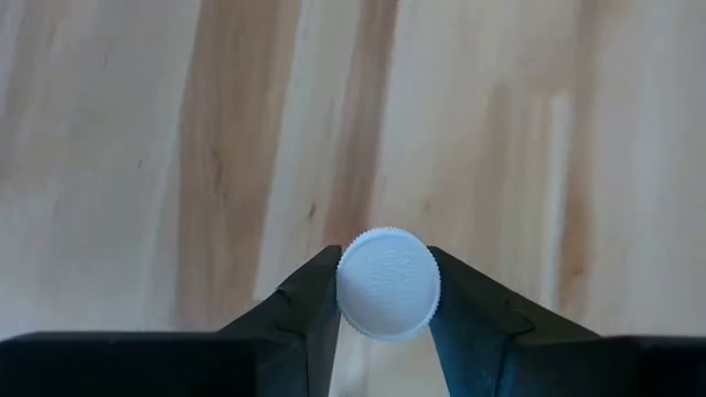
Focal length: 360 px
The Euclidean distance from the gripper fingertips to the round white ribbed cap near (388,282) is 29 mm.
